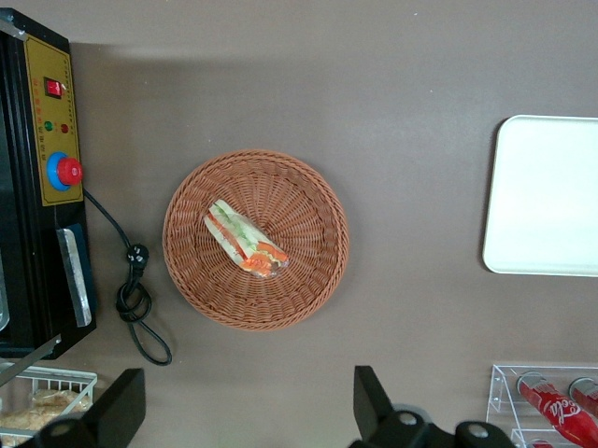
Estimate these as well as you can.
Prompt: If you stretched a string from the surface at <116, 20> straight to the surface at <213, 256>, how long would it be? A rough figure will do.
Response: Approximately 41 centimetres.

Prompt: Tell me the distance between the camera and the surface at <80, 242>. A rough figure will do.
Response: Approximately 57 centimetres.

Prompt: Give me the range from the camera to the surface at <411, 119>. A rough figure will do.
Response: Approximately 60 centimetres.

